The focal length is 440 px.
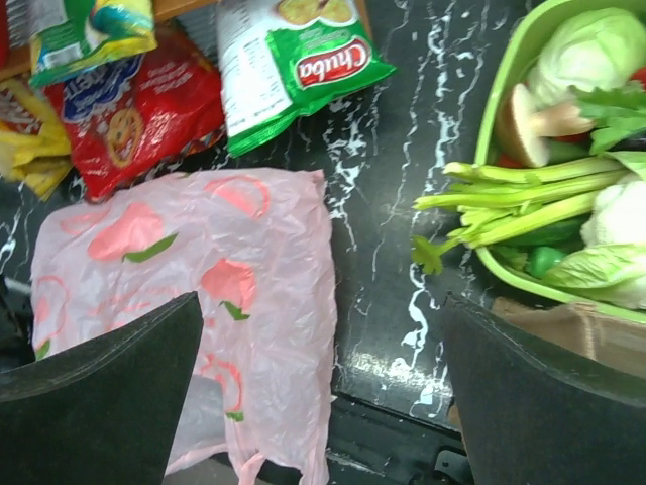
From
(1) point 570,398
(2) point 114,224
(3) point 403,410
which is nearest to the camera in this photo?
(1) point 570,398

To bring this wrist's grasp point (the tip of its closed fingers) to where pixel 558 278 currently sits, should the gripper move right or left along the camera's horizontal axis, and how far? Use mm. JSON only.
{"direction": "right", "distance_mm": 199}

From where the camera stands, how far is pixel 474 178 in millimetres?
375

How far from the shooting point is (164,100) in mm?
469

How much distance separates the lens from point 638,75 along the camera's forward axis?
13.64 inches

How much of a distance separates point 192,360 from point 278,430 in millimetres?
300

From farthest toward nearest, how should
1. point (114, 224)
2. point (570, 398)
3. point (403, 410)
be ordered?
1. point (403, 410)
2. point (114, 224)
3. point (570, 398)

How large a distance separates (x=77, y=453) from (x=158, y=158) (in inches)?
17.36

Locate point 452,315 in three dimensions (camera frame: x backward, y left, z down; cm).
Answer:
(-13.6, -4.1, 2.3)

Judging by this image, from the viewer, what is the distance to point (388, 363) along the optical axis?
1.555 ft

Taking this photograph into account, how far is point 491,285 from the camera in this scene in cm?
45.7

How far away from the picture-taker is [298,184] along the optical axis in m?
0.403

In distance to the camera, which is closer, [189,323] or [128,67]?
[189,323]

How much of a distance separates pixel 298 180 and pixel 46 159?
0.336 m

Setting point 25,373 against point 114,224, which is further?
point 114,224

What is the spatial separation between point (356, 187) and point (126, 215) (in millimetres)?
244

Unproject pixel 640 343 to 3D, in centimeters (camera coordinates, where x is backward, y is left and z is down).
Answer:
(-21.7, -16.0, 5.1)

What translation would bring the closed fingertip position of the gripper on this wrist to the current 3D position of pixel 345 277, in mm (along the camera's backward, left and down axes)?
(-345, -27, 19)

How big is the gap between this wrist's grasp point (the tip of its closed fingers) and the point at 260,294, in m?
0.271

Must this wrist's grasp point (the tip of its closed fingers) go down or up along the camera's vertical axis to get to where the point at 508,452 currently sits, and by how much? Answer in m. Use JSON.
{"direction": "down", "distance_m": 0.025}

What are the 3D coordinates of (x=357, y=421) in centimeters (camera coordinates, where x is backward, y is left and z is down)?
(-47.6, -3.8, 19.6)

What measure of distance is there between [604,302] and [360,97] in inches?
12.86

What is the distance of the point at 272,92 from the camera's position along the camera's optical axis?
42.7 centimetres

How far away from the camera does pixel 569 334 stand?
0.225 metres

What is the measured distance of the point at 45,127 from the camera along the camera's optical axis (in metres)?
0.528

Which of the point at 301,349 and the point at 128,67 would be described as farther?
the point at 128,67

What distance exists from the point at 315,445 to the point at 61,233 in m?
0.341
